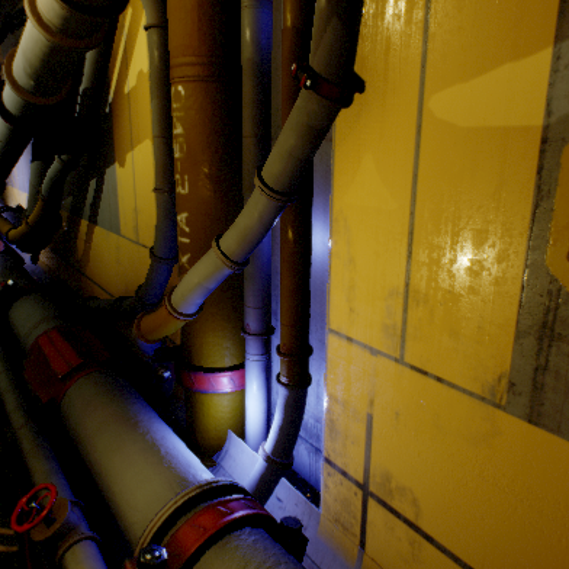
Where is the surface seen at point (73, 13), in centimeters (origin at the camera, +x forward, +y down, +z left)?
(330, -197, 153)

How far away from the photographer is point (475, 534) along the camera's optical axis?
2.66m

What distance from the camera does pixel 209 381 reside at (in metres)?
4.58

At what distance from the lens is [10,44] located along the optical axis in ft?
34.9

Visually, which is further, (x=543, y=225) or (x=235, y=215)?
(x=235, y=215)

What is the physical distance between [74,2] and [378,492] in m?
4.07

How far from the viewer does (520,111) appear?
202 centimetres

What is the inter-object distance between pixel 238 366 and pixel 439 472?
2.35 meters

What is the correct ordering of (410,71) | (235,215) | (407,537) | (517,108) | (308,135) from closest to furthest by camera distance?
(517,108), (410,71), (308,135), (407,537), (235,215)

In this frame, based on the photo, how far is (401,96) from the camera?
250 cm

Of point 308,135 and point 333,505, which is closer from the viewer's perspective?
point 308,135

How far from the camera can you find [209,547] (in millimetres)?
3032

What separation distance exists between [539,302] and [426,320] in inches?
25.8

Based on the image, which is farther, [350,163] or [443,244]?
[350,163]

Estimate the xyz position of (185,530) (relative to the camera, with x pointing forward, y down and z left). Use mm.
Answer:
(3090, 1560, 628)

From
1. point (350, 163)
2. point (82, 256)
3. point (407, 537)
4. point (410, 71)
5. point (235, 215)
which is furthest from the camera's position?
point (82, 256)

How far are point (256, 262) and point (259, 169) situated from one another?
1.21 m

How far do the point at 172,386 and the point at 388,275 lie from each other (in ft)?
12.6

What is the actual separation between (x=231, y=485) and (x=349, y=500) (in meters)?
0.87

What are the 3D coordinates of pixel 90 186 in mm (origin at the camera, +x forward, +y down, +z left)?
(7400, -1582, 3072)

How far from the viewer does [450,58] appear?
223 cm

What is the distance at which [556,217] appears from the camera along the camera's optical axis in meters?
1.99

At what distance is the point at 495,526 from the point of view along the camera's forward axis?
254cm
